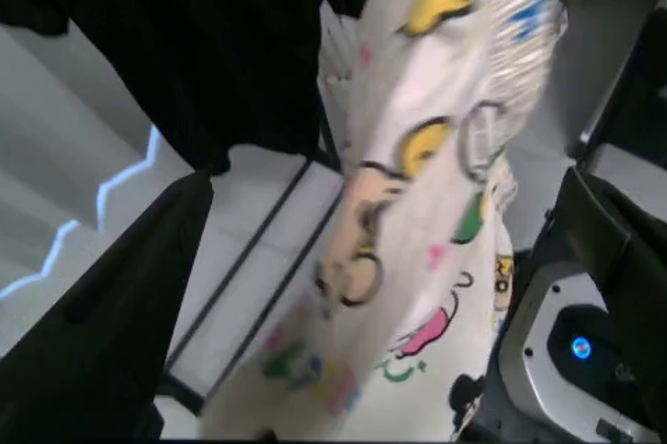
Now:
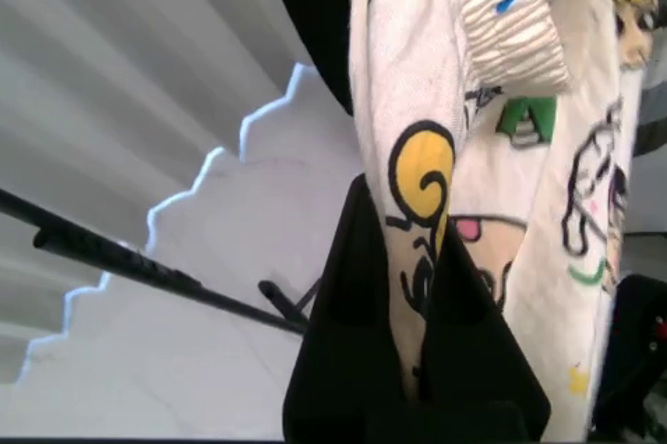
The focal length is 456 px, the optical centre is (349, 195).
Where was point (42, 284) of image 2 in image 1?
out of view
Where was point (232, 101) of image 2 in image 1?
[76, 168]
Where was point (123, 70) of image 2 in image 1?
out of view
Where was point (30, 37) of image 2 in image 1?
out of view
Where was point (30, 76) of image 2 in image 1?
out of view
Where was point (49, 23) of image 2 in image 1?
out of view
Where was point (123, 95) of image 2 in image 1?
out of view
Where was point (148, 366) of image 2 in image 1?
out of view
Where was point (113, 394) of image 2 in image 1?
out of view
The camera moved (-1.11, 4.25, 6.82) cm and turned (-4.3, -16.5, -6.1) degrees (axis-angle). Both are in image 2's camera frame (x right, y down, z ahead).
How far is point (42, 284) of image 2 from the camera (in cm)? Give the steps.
Match in image 1: out of view, so can't triangulate
Depth by eye ≈ 125.0 cm
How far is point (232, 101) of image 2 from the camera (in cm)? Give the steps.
Match in image 1: (76, 168)
Lens distortion: small
With the camera's turn undone = (76, 168) rotated by (4.3, 16.5, 6.1) degrees = (236, 119)
Parallax in y = 119 − 101 = 18 px
Pixels from centre = 119 − 195 = -76 px
Depth = (focal length × move down − pixels from centre × move ahead) ÷ parallax = (456 × 4.25 − (-76) × 6.82) ÷ 18 = (1938 − (-518.32)) ÷ 18 = 2456.32 ÷ 18 = 136.5 cm
